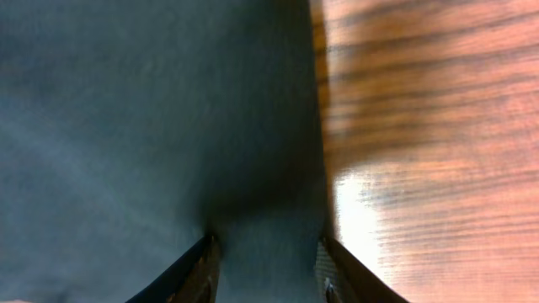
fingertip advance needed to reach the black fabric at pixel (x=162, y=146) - 2.7 centimeters
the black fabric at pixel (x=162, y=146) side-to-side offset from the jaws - 4.2 centimeters to the left
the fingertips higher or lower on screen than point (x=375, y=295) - higher
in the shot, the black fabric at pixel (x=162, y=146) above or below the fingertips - above
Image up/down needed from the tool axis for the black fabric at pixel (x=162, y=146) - up
